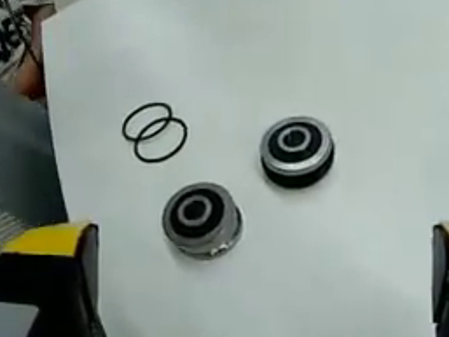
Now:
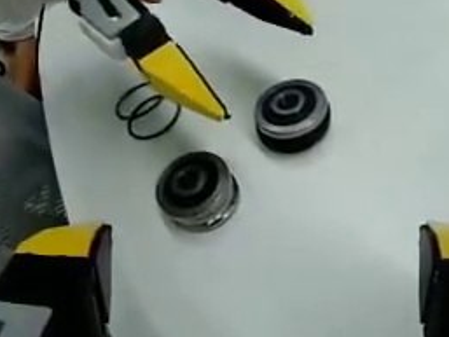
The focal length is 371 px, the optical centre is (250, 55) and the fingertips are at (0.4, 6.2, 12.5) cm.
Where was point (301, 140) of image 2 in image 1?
[305, 177]
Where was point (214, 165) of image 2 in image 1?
[219, 197]
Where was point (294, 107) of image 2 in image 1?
[300, 144]
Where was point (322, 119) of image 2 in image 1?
[326, 157]
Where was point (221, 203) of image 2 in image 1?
[225, 234]
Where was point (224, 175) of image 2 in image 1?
[229, 207]
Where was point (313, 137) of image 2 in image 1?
[317, 174]
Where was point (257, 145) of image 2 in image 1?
[262, 179]
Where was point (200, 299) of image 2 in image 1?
[202, 324]
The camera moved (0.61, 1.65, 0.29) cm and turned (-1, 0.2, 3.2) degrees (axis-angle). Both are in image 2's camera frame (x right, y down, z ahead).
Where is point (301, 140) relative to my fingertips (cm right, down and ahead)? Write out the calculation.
Same point in image 1: (305, 177)
Lens distortion: too large to triangulate
Depth ≈ 19.0 cm
Right of the camera ≈ 2.7 cm
Down from the camera ≈ 4.5 cm
From the fingertips = (right, down, depth) − fingertips = (2.7, 4.5, 19.0) − (0.4, 6.2, 12.5) = (2.3, -1.7, 6.5) cm
Between the fingers? no
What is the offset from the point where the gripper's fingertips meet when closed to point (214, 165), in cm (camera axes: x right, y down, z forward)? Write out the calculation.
Same point in image 1: (219, 197)
Lens distortion: too large to triangulate
Depth ≈ 18.5 cm
Right of the camera ≈ -1.9 cm
Down from the camera ≈ 5.7 cm
From the fingertips = (right, down, depth) − fingertips = (-1.9, 5.7, 18.5) − (0.4, 6.2, 12.5) = (-2.3, -0.5, 6.0) cm
Between the fingers? no
